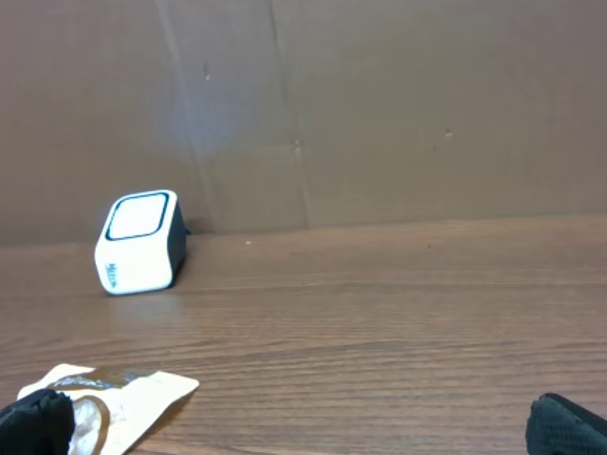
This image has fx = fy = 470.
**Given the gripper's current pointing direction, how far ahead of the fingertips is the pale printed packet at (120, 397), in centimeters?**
about 23 centimeters

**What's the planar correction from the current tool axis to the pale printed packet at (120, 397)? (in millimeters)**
161 millimeters to the left, 208 millimeters down

